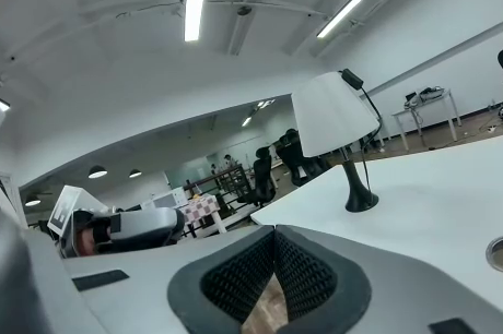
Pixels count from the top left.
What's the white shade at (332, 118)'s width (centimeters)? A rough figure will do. Around 17 centimeters, I'd say.
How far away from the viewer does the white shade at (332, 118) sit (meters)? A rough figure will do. 0.35 meters or so.
